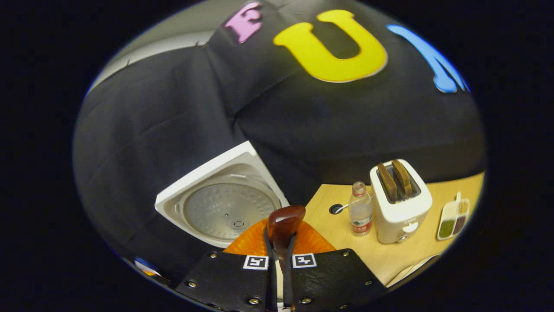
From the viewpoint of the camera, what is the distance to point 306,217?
0.48m

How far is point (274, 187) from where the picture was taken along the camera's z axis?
0.746 feet

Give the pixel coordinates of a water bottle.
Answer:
(359, 214)

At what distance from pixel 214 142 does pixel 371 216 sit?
760mm

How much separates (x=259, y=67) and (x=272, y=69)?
0.06m

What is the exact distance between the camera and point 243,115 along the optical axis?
56.7 cm

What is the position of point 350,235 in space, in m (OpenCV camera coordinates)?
(0.216, 0.260, 0.311)

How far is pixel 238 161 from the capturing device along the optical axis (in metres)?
0.19

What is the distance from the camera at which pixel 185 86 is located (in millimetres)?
597

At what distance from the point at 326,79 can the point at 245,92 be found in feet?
1.09

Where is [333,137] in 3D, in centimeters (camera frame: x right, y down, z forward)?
(19.6, -8.7, 45.9)

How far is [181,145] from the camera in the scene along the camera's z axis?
74.0cm

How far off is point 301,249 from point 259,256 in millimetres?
32

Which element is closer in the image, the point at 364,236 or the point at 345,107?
the point at 364,236

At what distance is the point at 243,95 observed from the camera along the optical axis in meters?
0.52

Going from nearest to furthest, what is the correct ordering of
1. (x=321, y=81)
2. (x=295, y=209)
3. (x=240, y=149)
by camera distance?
(x=295, y=209), (x=240, y=149), (x=321, y=81)

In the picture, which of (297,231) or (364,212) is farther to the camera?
(364,212)

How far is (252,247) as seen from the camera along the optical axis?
81 millimetres

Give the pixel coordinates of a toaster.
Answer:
[400,212]
